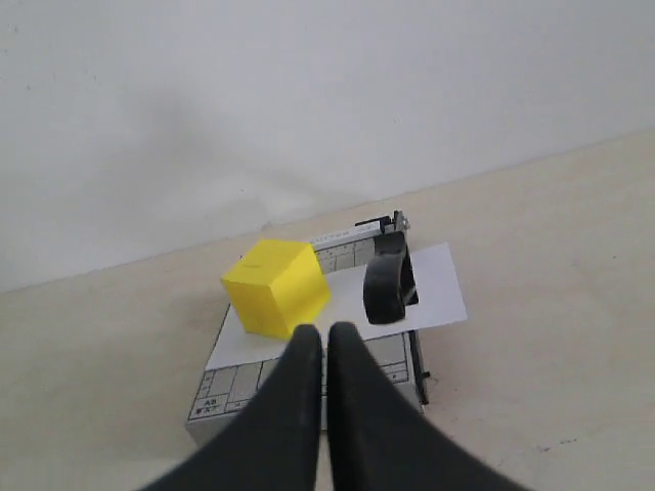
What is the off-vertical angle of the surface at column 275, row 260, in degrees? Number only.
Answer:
88
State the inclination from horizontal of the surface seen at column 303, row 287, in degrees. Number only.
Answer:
88
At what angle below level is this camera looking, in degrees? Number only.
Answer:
30
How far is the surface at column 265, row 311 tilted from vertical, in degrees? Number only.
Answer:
1
